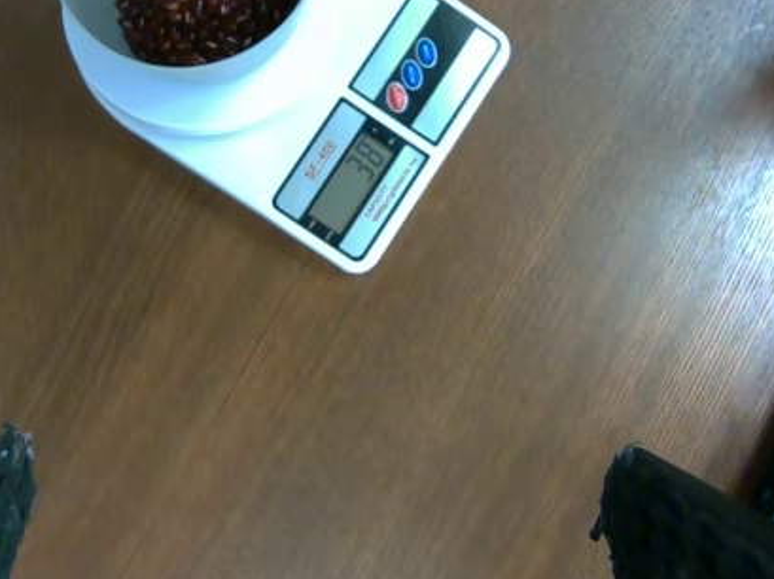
Relative to the gripper, how far over to the left or right is the scale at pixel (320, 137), in centimeters?
0.4 centimetres to the left.
After going 37 centimetres forward, am I still short of the scale? Answer yes or no.
No.
Along the tool's pointing axis, how far past the tip is the display at pixel (368, 157), in centimeters?
24.0 centimetres.
